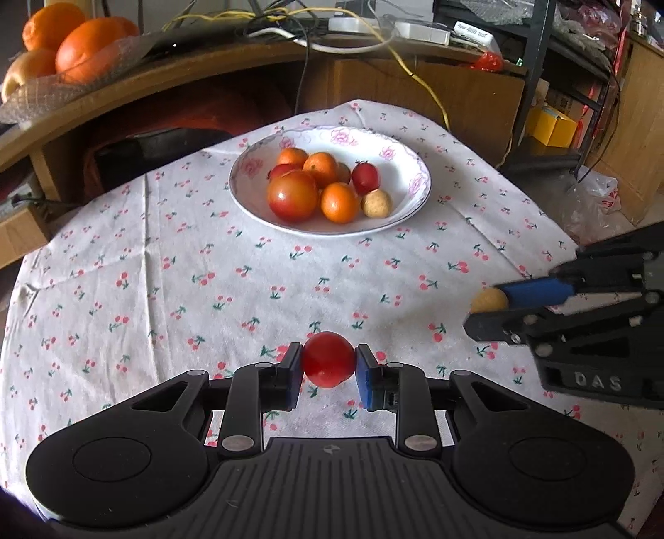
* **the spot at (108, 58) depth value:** 18 centimetres
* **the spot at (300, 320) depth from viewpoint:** 20 centimetres
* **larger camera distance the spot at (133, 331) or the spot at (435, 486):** The spot at (133, 331)
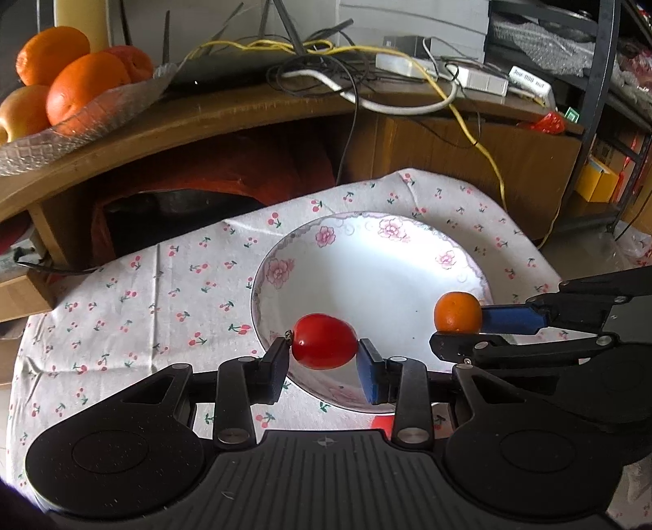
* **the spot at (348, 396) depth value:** 17 centimetres
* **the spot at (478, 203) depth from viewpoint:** 32 centimetres
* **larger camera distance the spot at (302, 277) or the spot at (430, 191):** The spot at (430, 191)
